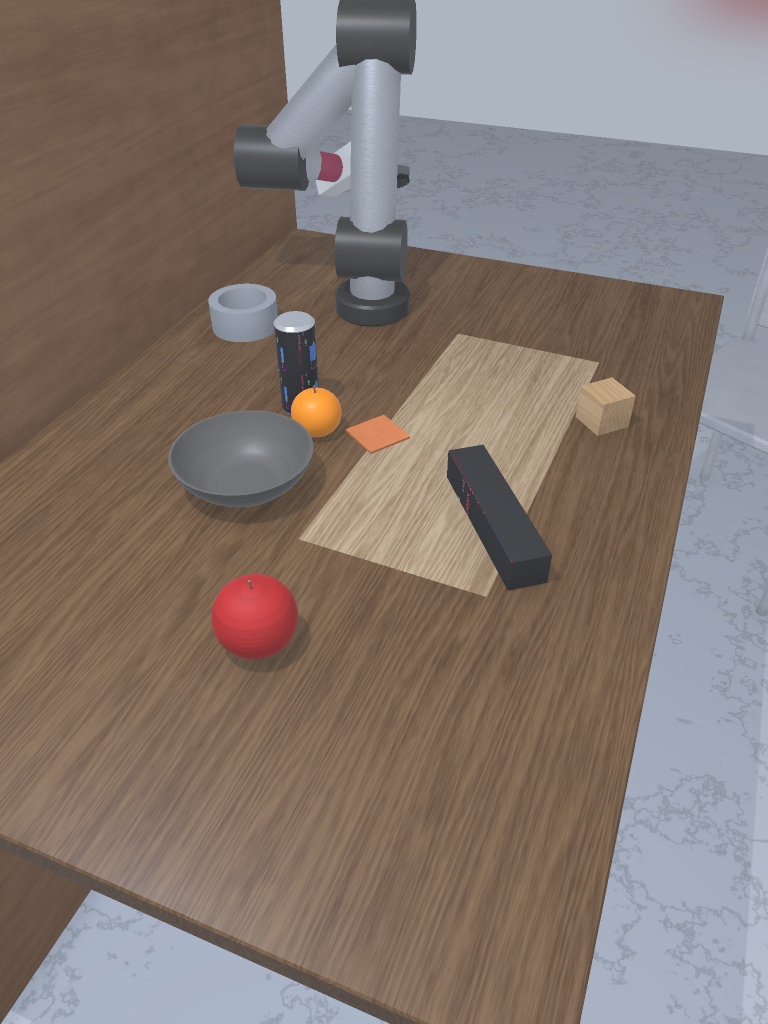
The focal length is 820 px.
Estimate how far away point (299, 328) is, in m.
1.040
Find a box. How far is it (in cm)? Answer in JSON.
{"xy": [498, 518], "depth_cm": 89.7}
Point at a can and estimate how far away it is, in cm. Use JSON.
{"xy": [295, 355], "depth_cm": 106.0}
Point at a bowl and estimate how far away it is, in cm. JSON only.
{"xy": [241, 457], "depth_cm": 104.4}
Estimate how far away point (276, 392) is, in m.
1.173
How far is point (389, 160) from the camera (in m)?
1.217
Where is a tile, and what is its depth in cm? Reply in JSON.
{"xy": [377, 434], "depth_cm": 108.6}
